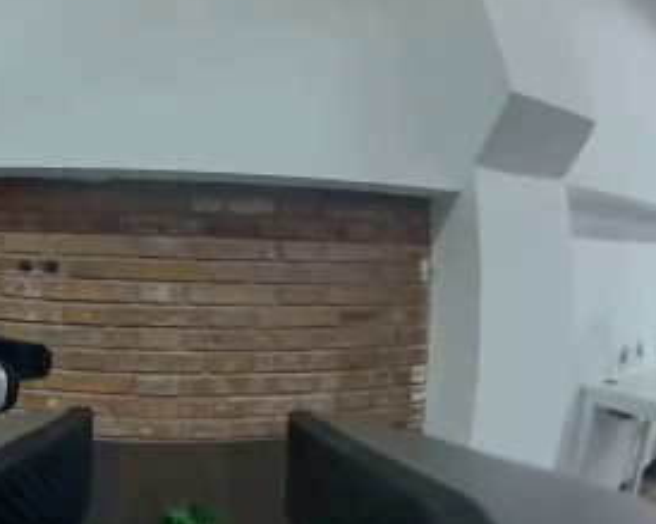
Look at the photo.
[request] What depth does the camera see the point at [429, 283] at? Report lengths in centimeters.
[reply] 113.0 cm
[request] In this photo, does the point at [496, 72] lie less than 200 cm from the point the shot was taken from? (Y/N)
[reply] Y
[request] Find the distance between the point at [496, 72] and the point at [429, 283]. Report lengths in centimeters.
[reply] 59.0 cm
